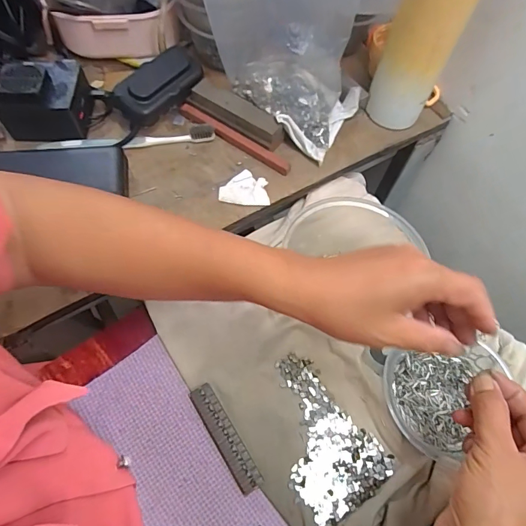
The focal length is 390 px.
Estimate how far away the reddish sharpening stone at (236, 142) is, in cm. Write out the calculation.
Edges: (181, 106), (289, 171)
Real size ≈ 14.4 cm
Apparent size = √((289 - 181)² + (171 - 106)²) = 126 px
Distance from the camera = focal length · real size / apparent size = 390 · 14.4 / 126 = 44.6 cm
